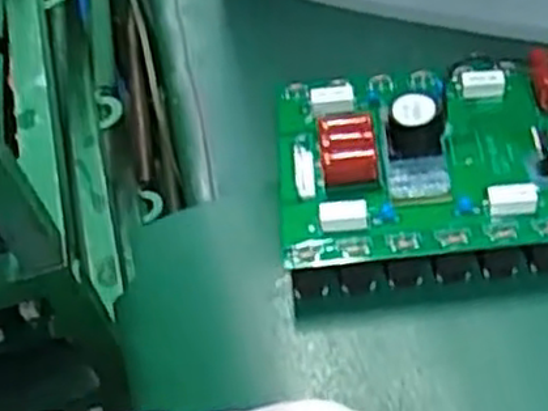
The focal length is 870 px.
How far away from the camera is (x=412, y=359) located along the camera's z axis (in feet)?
1.290

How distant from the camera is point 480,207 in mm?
401

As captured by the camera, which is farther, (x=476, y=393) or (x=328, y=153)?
(x=328, y=153)

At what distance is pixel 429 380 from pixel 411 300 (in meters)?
0.042

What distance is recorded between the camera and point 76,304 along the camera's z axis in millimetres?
471

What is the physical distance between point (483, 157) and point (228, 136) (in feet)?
0.500

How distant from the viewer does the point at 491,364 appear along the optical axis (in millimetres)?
385

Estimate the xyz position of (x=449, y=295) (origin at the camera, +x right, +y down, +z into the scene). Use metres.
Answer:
(0.084, 0.043, 0.410)

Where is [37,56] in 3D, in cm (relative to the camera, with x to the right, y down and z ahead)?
(-14.7, -9.3, 56.8)

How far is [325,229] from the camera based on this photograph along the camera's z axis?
403mm

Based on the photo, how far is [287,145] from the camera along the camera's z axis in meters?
0.444

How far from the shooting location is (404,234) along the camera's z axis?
15.73 inches

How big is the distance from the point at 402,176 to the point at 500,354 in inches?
3.81

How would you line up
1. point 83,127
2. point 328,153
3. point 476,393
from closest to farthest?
point 476,393 → point 328,153 → point 83,127

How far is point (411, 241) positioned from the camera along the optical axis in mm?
395

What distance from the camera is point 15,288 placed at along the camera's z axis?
0.456 metres

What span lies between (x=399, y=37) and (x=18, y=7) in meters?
0.254

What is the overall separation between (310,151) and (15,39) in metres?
0.252

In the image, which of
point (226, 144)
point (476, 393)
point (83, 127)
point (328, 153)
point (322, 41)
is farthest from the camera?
point (83, 127)

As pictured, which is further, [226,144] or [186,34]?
[186,34]

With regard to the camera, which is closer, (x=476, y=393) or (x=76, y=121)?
(x=476, y=393)

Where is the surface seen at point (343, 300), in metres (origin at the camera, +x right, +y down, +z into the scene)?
(0.033, 0.045, 0.414)
